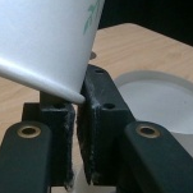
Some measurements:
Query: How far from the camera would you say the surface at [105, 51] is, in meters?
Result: About 0.59 m.
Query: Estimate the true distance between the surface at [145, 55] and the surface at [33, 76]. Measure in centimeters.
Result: About 54 cm.
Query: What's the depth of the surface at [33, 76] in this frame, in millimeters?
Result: About 73 mm.
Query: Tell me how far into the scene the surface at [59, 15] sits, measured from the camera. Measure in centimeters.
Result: About 8 cm.
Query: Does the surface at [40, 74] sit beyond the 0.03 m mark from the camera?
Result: Yes.
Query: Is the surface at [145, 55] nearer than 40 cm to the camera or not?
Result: No.
